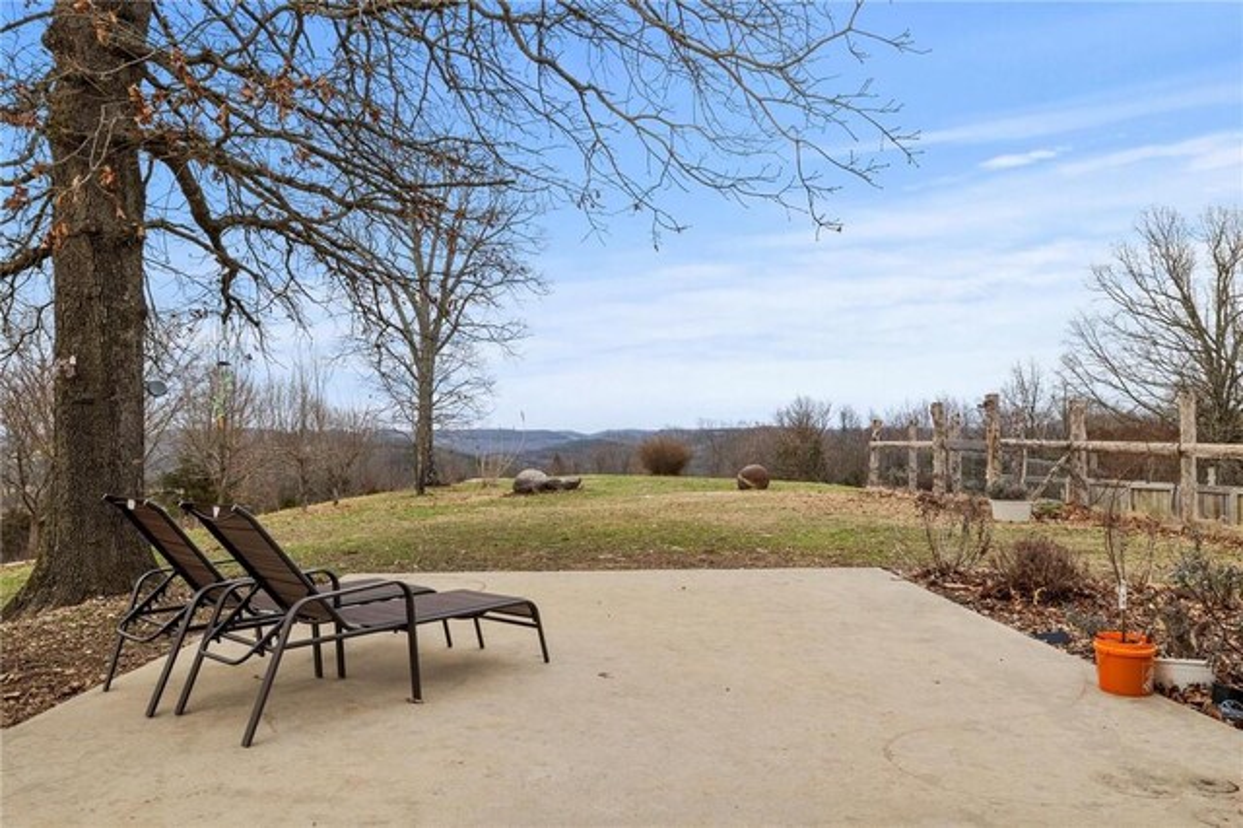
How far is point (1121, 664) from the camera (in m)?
3.78
